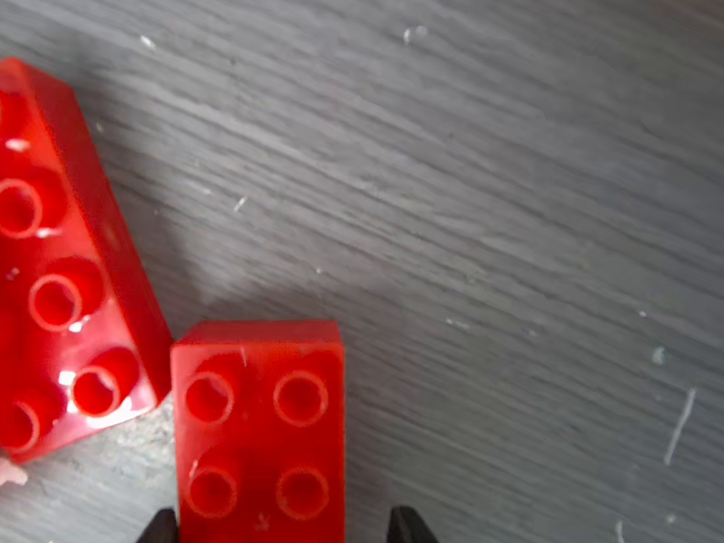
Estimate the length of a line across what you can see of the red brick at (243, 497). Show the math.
Real size ≈ 2.9 cm
Endpoints: (178, 498), (345, 496)
Apparent size = √((345 - 178)² + (498 - 496)²) = 167 px
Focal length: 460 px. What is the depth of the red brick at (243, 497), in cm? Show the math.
Depth = focal length × real size / apparent size = 460 × 2.9 / 167 = 8.0 cm
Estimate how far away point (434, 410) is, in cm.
9.9
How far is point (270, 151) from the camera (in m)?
0.09
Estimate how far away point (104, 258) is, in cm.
8.3
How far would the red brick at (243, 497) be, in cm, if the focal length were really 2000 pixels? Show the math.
Depth = focal length × real size / apparent size = 2000 × 2.9 / 167 = 34.7 cm
